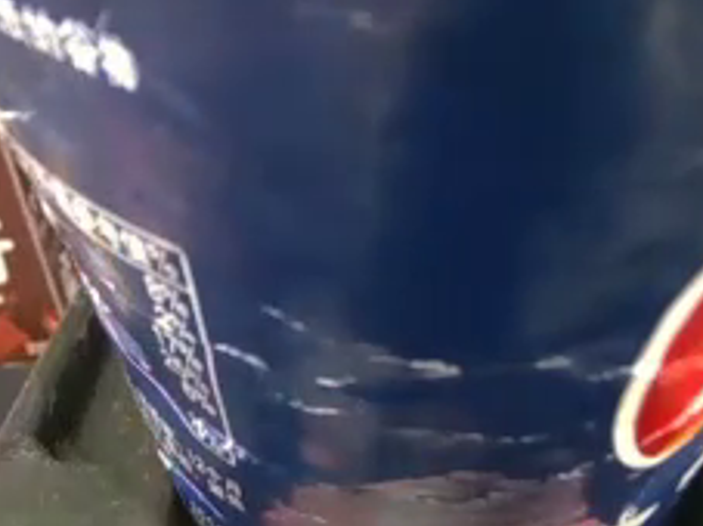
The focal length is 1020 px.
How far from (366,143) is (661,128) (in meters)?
0.011

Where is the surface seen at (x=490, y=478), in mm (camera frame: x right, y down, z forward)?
(9, 13, 64)

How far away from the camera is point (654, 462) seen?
0.068 meters

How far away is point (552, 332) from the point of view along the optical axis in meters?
0.050

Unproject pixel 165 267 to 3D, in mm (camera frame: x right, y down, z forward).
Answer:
(-9, 0, 51)

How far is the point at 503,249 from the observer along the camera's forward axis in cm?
4.5

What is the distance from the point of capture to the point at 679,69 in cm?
3.7

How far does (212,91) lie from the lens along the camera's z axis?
0.131ft

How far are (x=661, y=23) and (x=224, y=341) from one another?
0.095 feet

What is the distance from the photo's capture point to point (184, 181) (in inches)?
1.77

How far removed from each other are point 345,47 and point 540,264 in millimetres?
15

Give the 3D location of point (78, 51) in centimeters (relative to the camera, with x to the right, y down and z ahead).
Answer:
(-1.1, -0.9, 4.1)

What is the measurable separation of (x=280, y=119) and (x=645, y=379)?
0.027m

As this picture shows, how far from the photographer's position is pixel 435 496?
0.066 meters

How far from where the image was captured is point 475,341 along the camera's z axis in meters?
0.051

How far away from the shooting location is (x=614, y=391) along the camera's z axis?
2.21 inches

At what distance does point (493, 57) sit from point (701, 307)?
0.021 m
